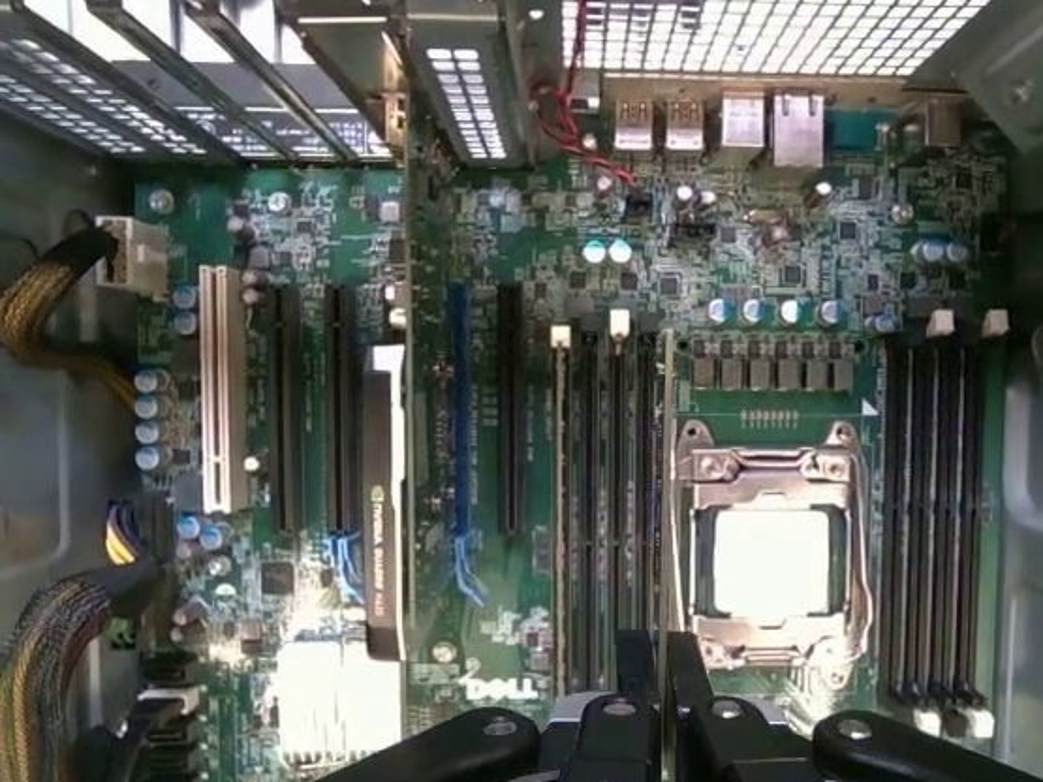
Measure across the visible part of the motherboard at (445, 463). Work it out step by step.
Real span ≈ 32.0 cm
Opposite edges: (144, 472), (1001, 449)
Span in pixels = √((1001 − 144)² + (472 − 449)²) = 857 px
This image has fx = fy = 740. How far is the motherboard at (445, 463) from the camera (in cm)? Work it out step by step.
Depth = focal length × real span ÷ span in pixels = 740 × 32.0 ÷ 857 = 27.6 cm
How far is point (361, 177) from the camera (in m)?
0.268
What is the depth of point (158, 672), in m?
0.265
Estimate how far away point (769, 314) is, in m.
0.274
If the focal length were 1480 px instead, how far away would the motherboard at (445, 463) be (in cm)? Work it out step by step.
Depth = focal length × real span ÷ span in pixels = 1480 × 32.0 ÷ 857 = 55.3 cm
